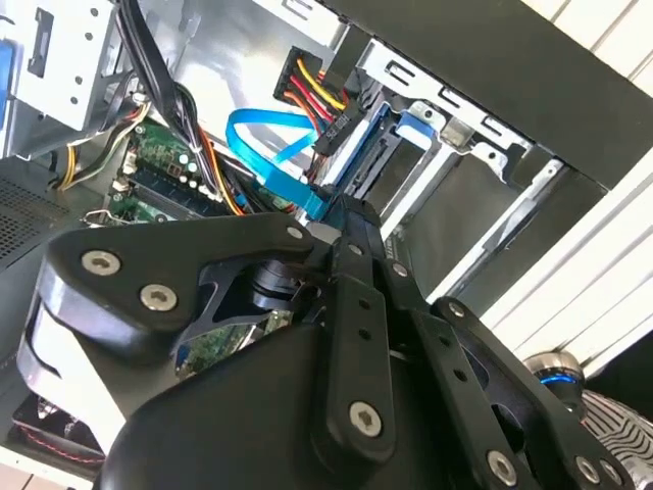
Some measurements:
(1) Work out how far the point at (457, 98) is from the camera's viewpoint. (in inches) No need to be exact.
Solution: 6 in.
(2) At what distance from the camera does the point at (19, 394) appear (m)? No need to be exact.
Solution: Maybe 0.35 m.
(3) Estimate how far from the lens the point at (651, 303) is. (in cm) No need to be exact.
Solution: I'd say 40 cm.
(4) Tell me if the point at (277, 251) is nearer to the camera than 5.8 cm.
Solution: no
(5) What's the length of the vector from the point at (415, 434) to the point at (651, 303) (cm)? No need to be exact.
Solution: It comes to 44 cm.
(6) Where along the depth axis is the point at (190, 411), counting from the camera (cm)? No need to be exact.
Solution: Approximately 6 cm.
